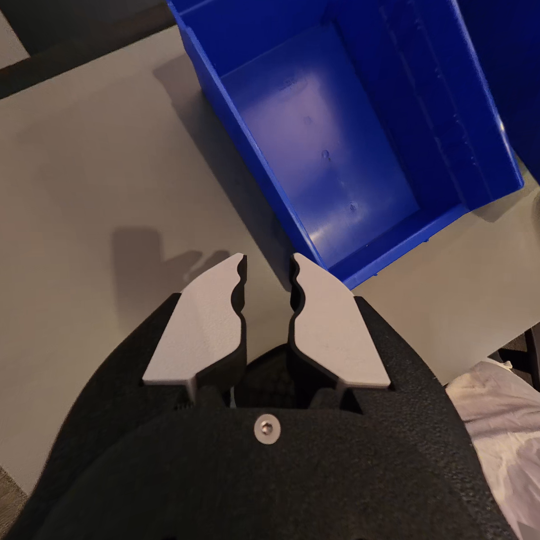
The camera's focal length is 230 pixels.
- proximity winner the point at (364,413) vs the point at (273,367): point at (364,413)
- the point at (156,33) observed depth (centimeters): 24.5
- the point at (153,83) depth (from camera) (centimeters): 24.9
